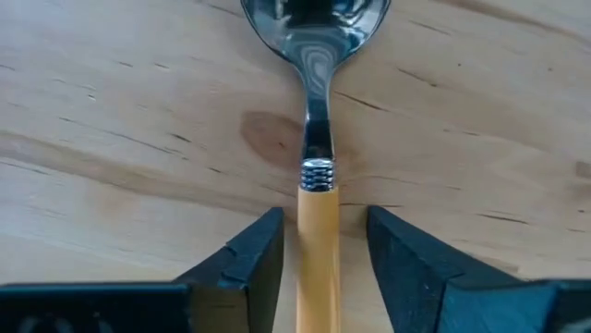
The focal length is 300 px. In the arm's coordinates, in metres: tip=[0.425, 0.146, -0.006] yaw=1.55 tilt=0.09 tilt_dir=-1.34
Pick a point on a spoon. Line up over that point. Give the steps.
Spoon: pixel (316, 139)
Where the gripper would land: (329, 218)
Gap right in the image ≈ -0.006 m
Gap up in the image ≈ 0.033 m
Image right, in the arm's axes = (cos(yaw), sin(yaw)) = (cos(1.55), sin(1.55)) = (0.021, 1.000)
Image up, in the arm's axes = (-sin(yaw), cos(yaw)) = (-1.000, 0.021)
Move = gap right × image right + gap up × image up = -0.006 × (0.021, 1.000) + 0.033 × (-1.000, 0.021) = (-0.033, -0.005) m
Target = tip + move = (0.425, 0.146) + (-0.033, -0.005) = (0.392, 0.141) m
Distance to move = √((-0.033)² + (-0.005)²) = 0.033 m
Lined up before the move (within 0.02 m)? 0.033 ≥ 0.02, so no
